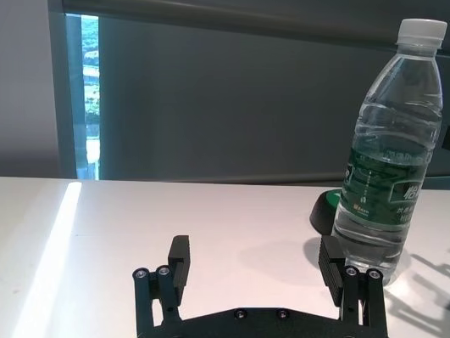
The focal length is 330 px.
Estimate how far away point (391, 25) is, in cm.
95.2
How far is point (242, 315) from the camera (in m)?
0.107
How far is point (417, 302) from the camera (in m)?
0.290
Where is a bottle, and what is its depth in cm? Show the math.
Position in the image: (397, 126)
Edge pixels: (354, 133), (431, 157)
Size in pixels = sqrt((431 - 354)^2 + (157 - 133)^2) = 81 px
Physical size: about 6.2 cm
Depth = focal length * physical size / size in pixels = 330 * 6.2 / 81 = 25.3 cm
